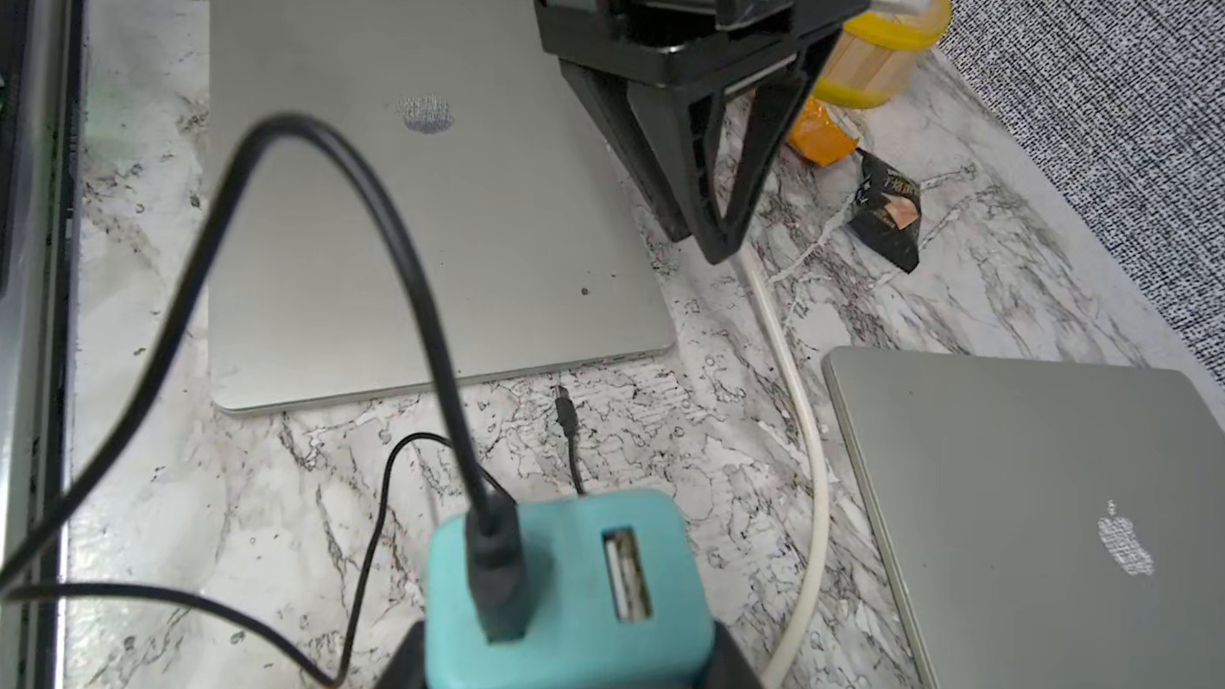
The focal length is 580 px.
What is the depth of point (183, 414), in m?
0.231
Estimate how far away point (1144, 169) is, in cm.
49.0
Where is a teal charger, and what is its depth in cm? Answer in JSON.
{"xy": [591, 681], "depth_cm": 7.5}
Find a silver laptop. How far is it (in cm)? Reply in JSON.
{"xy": [1155, 685], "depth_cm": 28.5}
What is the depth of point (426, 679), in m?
0.077
